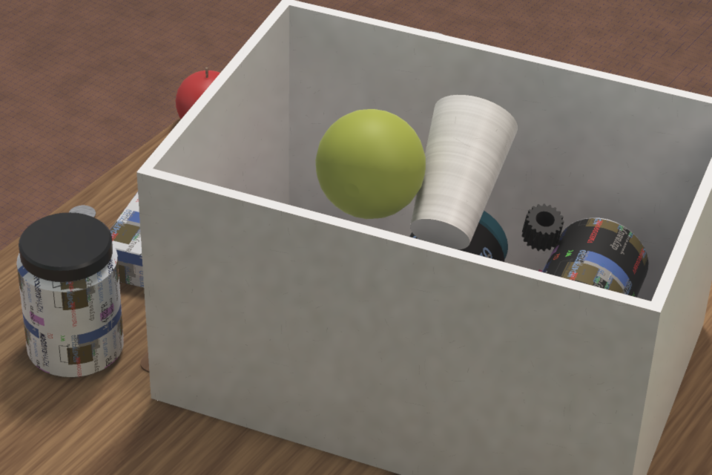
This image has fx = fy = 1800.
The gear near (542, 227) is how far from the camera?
I'd estimate 1.38 m.

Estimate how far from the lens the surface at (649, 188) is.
The depth is 1.43 m.

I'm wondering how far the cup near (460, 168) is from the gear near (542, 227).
My estimate is 0.10 m.

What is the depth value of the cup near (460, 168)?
Maybe 1.32 m.

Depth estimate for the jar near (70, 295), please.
1.37 m, roughly.

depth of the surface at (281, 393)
Estimated at 1.35 m.

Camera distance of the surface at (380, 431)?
Approximately 1.33 m.

